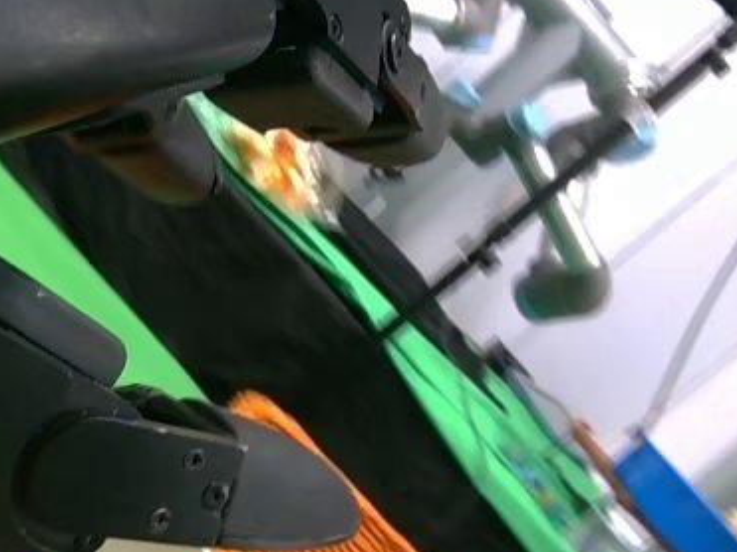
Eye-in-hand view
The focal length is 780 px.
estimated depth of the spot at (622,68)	175 cm
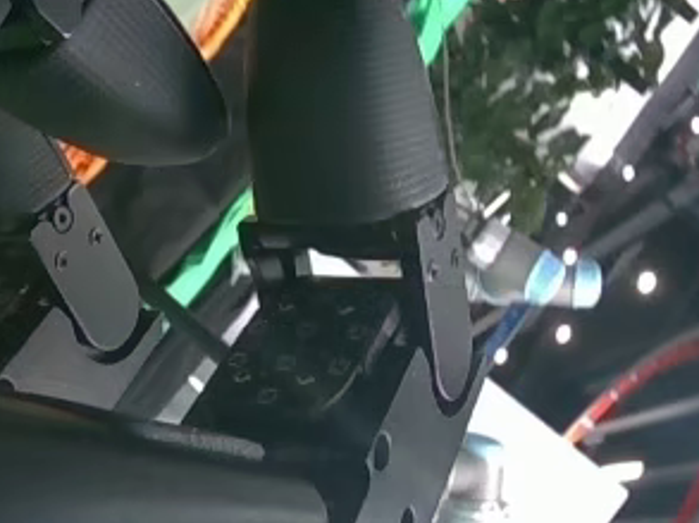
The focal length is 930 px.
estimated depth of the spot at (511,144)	466 cm
